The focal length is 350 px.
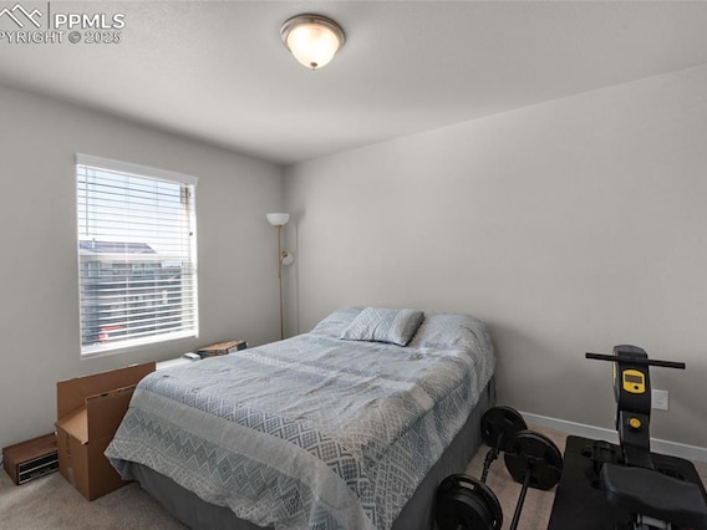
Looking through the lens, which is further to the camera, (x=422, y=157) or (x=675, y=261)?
(x=422, y=157)

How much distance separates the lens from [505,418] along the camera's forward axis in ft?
7.72

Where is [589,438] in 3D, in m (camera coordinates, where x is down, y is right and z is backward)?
(1.21, 1.64, -2.39)

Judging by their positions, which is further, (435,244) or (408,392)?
(435,244)

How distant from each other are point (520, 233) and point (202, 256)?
289 centimetres

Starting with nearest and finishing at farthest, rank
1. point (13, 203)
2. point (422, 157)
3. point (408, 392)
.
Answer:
1. point (408, 392)
2. point (13, 203)
3. point (422, 157)

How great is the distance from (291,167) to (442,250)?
2.17 metres

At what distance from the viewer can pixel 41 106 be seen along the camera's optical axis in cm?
253

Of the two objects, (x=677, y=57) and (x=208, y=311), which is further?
(x=208, y=311)

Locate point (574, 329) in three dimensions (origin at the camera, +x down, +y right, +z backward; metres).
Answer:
(0.47, 1.62, -2.51)

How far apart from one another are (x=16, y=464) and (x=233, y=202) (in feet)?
8.35

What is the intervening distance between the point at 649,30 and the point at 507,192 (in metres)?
1.23

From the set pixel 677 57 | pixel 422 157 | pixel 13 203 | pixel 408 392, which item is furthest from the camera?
pixel 422 157

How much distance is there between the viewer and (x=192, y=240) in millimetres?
3464

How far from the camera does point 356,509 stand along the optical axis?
1.18m

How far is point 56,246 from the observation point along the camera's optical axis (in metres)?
2.57

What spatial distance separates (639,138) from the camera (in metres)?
2.29

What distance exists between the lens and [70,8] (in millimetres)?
1710

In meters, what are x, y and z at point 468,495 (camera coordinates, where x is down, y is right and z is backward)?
(1.01, 0.50, -1.52)

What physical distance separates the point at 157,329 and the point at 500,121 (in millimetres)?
3430

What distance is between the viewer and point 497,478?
2050mm

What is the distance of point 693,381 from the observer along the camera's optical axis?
2134 mm

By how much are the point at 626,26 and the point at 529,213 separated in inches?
49.2
